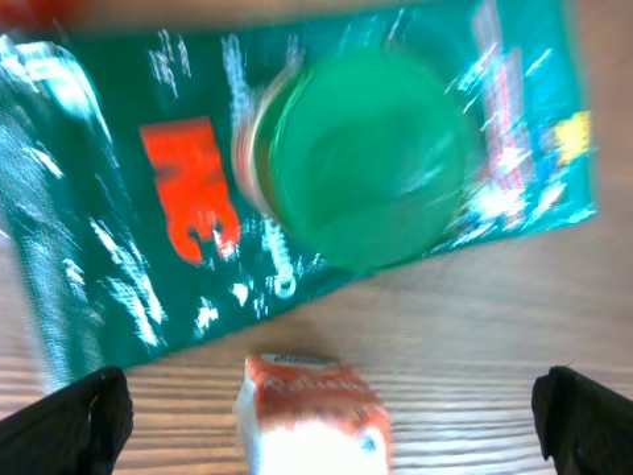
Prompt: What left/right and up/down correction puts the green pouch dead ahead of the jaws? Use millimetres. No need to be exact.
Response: 91 mm to the left / 42 mm up

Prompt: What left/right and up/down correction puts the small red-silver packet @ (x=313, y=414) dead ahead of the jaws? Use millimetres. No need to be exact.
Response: 8 mm to the left / 49 mm down

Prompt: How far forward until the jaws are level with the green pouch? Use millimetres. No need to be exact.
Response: ~100 mm

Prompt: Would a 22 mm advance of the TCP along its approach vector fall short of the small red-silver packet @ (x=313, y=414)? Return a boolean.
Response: True

